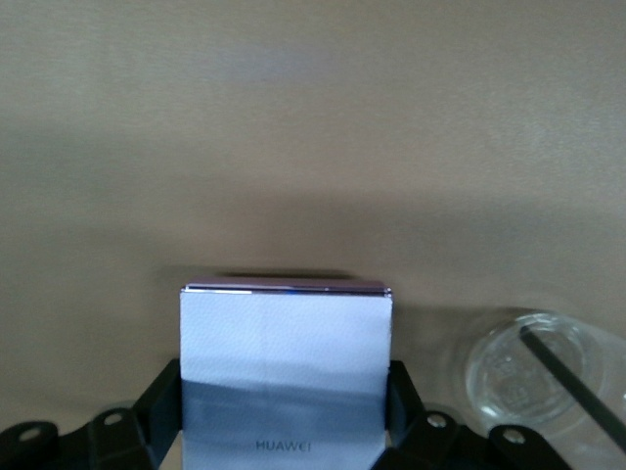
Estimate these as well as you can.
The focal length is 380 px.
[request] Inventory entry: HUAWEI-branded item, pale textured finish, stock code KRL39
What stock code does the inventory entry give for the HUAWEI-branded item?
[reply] The stock code is KRL39.
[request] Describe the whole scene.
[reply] A black gripper holds a pale, textured rectangular item marked HUAWEI over a plain beige surface. To the right is a clear cup with a thin dark stick or straw in it.
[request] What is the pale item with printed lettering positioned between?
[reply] It is between the two black gripper fingers.
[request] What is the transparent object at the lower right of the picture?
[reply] Cup
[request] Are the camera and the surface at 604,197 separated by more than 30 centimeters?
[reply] no
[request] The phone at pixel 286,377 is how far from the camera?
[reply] 13.5 centimeters
